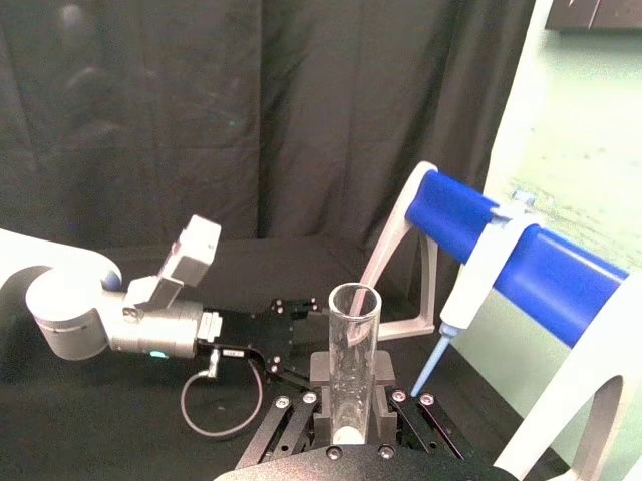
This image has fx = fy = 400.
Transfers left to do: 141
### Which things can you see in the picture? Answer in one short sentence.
I can see a clear glass tube in a gripper, another robot arm, a pipette hanging on a stand, and a dark curtain.

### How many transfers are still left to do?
141 transfers

### Let me know the depth of the spot at [377, 454]. Answer in a sentence.
The depth is 9.8 centimetres.

### Using depth, how far is the test tube at [351, 342] from the spot at [590, 256]? Tell me briefly.
Roughly 27.2 centimetres in a straight line.

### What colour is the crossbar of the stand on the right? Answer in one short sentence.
The crossbar is blue.

### How much more remote from the camera is the spot at [590, 256] than the test tube at [351, 342]? Answer in a sentence.
That's about 18.0 centimetres.

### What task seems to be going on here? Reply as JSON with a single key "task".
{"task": "handling a clear glass tube with a robot gripper, apparently for lab work"}

